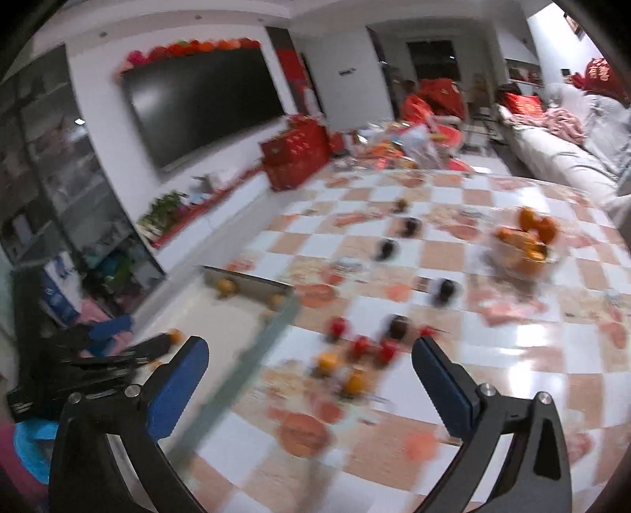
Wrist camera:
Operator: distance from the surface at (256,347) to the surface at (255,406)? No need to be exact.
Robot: It comes to 6 centimetres.
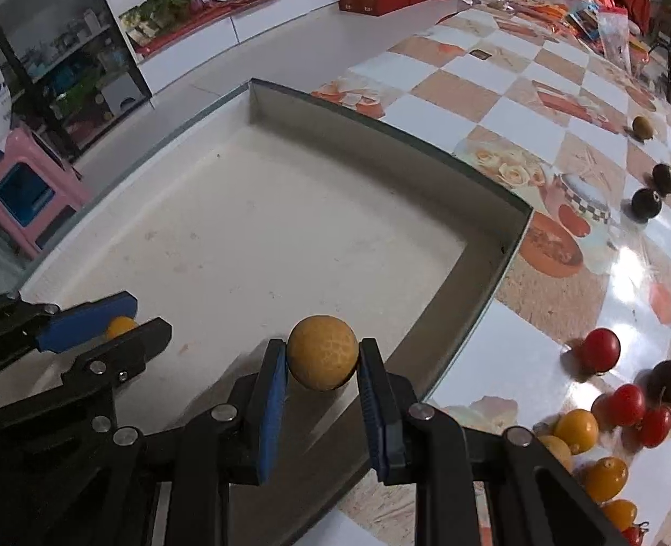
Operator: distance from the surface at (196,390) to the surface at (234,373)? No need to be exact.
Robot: It comes to 2 centimetres.
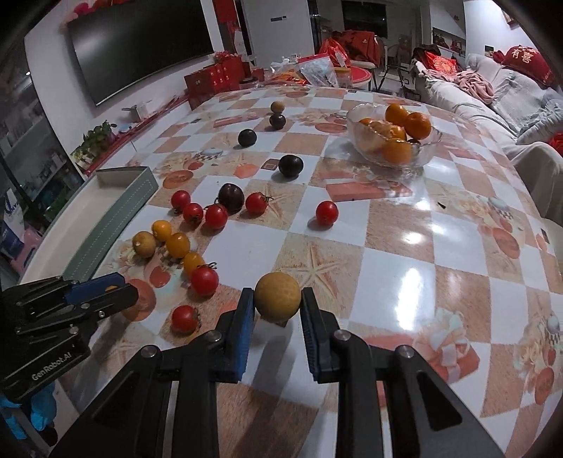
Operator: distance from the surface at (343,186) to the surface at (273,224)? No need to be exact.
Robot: It comes to 8 centimetres.
